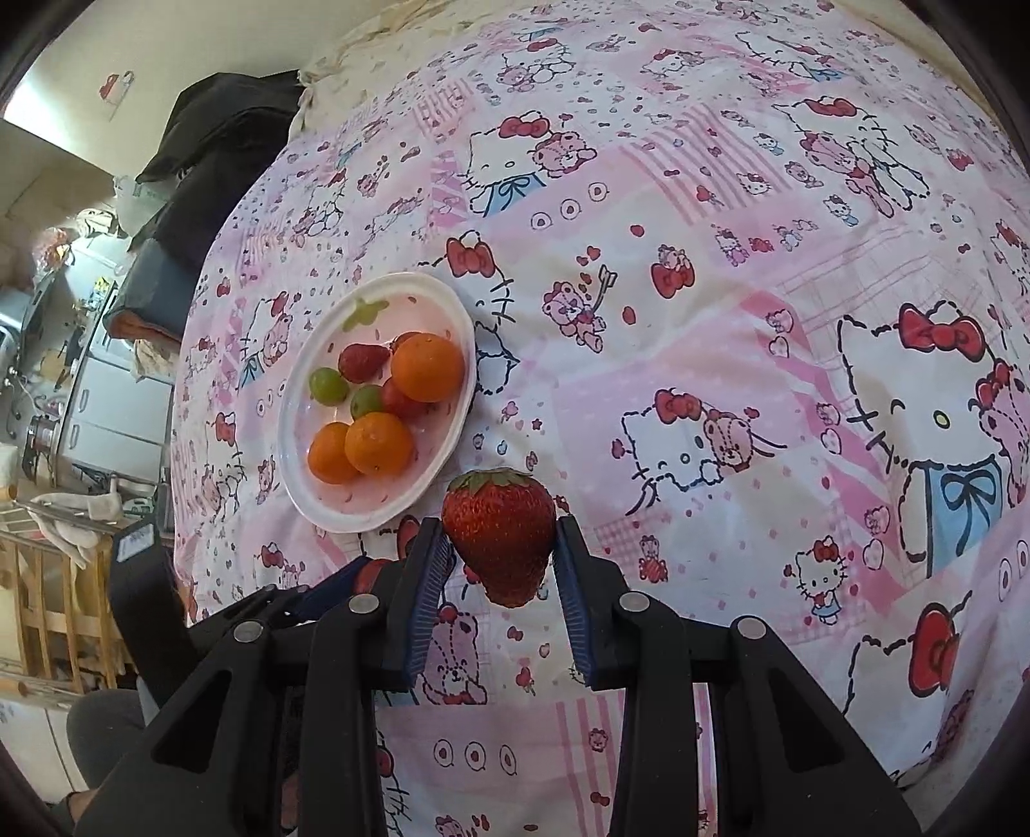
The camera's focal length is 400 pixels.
Operator: Compared with the small orange @ x=427, y=367, is the strawberry @ x=499, y=516 farther from the camera or closer to it?
Robot: Closer
Operator: Given a 1.6cm finger opening, is the strawberry @ x=499, y=516 too wide? Yes or no?
Robot: Yes
Operator: To bring the small orange @ x=427, y=367 over to the strawberry @ x=499, y=516, does the robot need to move it down or up in the image?
Robot: Down
